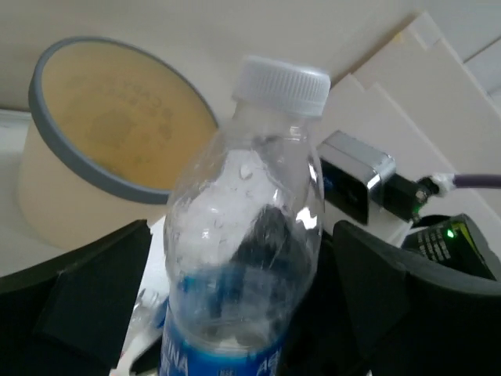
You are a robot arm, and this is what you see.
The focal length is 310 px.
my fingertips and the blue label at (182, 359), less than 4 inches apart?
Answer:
Yes
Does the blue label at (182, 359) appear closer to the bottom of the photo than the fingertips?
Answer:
Yes
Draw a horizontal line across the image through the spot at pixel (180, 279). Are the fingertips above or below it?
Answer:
Above
